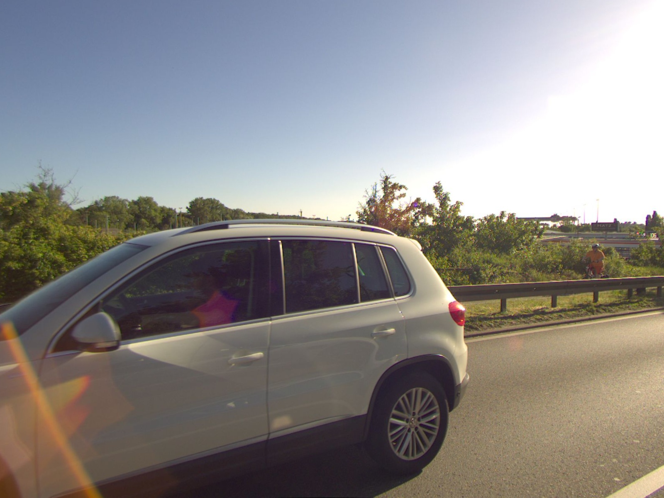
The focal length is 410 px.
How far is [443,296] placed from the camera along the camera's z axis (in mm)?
2967

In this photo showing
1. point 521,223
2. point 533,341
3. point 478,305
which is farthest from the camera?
point 521,223

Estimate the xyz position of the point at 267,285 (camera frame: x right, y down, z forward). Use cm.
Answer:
(-38, 21, 239)

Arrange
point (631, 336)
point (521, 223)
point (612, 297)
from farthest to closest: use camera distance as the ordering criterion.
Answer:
1. point (521, 223)
2. point (612, 297)
3. point (631, 336)

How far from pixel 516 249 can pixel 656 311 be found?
7.55m

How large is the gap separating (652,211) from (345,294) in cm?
3030

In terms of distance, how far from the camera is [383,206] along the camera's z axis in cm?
1530

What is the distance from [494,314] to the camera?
326cm

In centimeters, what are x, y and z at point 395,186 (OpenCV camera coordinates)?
(258, -243, 1658)

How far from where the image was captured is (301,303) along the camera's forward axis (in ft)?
8.85

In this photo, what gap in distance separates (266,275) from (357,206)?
14.6 m

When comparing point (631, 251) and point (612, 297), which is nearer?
point (612, 297)

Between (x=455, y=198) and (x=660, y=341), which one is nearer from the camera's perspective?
(x=660, y=341)

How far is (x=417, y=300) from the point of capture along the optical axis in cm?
294

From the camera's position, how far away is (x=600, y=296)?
12329mm

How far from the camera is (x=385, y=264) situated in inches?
108

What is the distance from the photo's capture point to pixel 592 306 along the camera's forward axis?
10.0 m

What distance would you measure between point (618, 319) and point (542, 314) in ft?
5.82

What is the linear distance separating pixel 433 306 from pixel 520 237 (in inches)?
696

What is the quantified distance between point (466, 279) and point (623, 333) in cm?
623

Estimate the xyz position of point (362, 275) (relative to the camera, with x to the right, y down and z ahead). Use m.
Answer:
(0.21, 0.18, 2.84)

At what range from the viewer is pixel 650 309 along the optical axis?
1074cm
